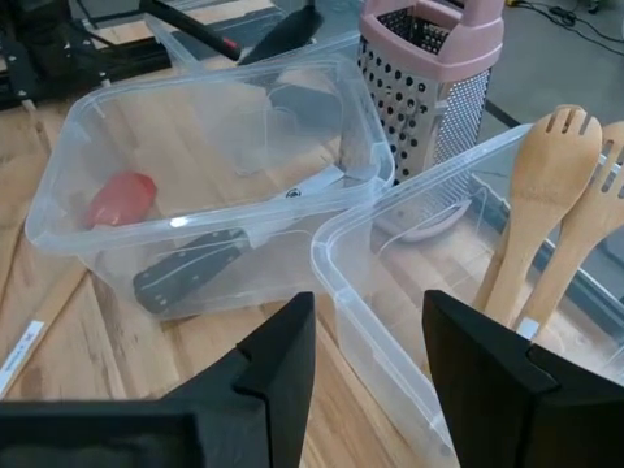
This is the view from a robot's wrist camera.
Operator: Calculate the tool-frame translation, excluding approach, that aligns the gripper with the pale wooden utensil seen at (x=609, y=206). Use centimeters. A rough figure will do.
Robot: 20 centimeters to the right; 4 centimeters down
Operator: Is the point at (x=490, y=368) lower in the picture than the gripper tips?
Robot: yes
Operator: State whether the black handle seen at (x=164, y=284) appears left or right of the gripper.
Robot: left
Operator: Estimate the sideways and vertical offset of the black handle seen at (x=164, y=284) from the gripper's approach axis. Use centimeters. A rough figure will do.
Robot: 15 centimeters to the left; 11 centimeters down
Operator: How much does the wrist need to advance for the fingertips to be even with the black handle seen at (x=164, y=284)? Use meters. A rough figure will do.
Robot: 0.22 meters
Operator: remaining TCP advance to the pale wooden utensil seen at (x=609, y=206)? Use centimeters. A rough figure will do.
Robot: 21 centimeters
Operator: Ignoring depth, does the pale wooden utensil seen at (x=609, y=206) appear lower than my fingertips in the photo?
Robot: no
